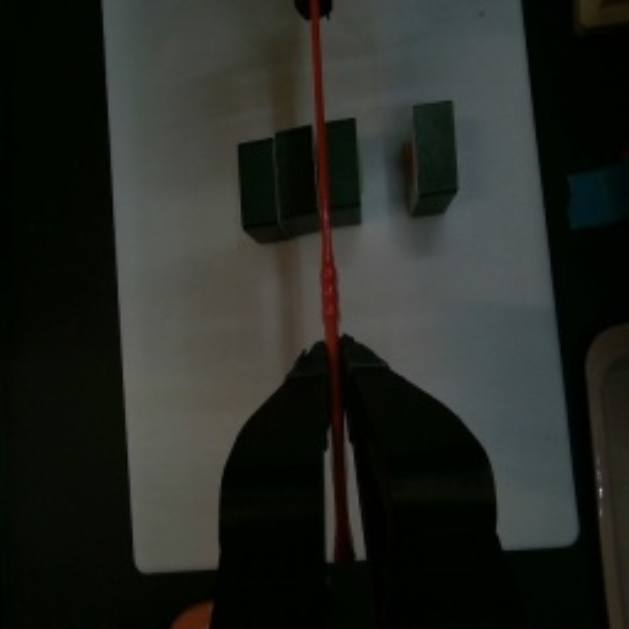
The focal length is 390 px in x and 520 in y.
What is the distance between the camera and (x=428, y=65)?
232mm

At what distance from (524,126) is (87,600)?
1.169ft

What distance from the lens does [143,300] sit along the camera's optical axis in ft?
0.836

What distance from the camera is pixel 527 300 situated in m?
0.219

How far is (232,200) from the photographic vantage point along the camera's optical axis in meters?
0.248

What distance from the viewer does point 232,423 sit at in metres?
0.242

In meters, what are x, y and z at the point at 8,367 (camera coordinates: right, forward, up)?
(-0.217, 0.268, -0.027)

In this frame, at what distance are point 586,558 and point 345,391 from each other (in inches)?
7.36

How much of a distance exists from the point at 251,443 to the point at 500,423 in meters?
0.184

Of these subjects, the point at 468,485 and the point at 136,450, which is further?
the point at 136,450

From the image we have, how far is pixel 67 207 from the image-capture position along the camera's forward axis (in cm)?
26.7

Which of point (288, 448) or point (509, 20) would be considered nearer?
point (288, 448)

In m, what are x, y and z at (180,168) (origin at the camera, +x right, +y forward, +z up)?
(-0.091, 0.254, 0.073)

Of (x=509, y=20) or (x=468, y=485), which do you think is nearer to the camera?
(x=468, y=485)

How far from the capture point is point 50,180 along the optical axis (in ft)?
0.883

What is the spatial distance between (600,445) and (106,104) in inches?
13.66

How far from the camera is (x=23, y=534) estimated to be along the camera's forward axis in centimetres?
26.2

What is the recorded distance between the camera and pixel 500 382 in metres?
0.220

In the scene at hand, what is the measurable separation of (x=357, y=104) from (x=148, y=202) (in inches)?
5.74

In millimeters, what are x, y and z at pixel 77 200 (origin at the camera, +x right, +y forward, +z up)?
(-167, 266, 60)

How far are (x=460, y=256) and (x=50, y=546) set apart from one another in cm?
30.4
